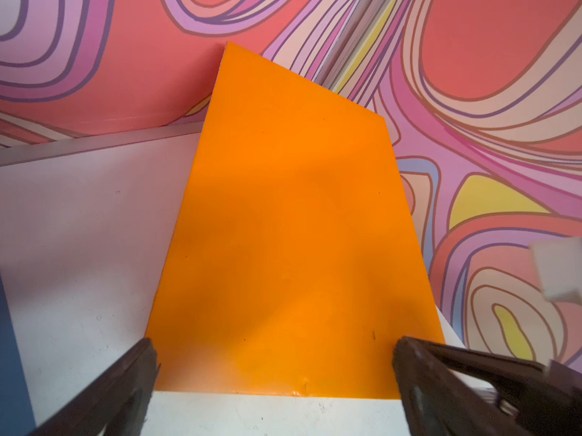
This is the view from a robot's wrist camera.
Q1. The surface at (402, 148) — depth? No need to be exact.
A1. Approximately 44 cm

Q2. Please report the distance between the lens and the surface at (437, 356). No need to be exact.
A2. Approximately 20 cm

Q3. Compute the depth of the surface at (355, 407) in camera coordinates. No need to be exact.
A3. Approximately 29 cm

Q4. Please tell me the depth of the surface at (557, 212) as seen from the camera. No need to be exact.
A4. Approximately 33 cm

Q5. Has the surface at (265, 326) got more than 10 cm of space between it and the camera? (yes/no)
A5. Yes

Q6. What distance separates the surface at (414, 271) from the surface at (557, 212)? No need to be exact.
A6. Approximately 22 cm

